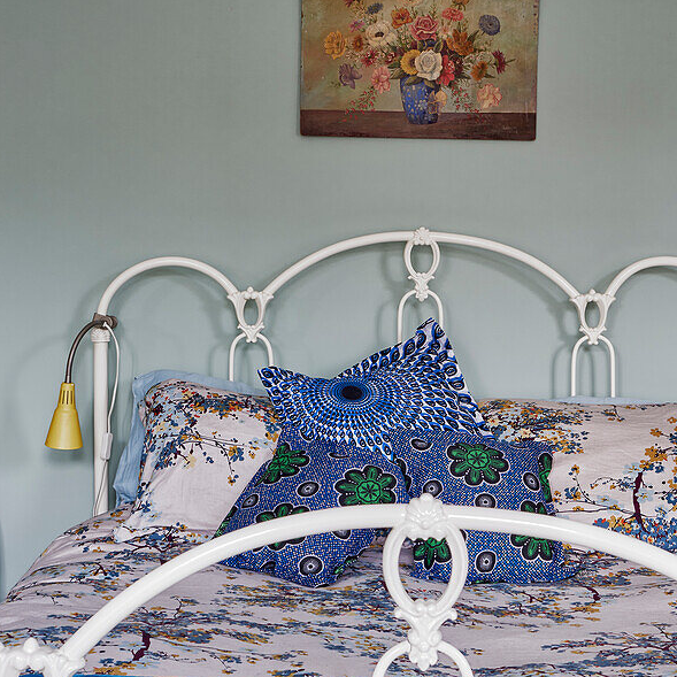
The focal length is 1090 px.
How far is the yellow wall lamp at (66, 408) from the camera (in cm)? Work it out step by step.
Endpoints: (98, 313), (59, 449)
True size ≈ 32.3 cm
Apparent size = √((98 − 59)² + (449 − 313)²) = 141 px
Distance = focal length × true size ÷ apparent size = 1090 × 32.3 ÷ 141 = 249.7 cm
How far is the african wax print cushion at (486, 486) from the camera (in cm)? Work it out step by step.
Endpoints: (414, 564), (578, 564)
True size ≈ 32.0 cm
Apparent size = 578 − 414 = 164 px
Distance = focal length × true size ÷ apparent size = 1090 × 32.0 ÷ 164 = 212.7 cm
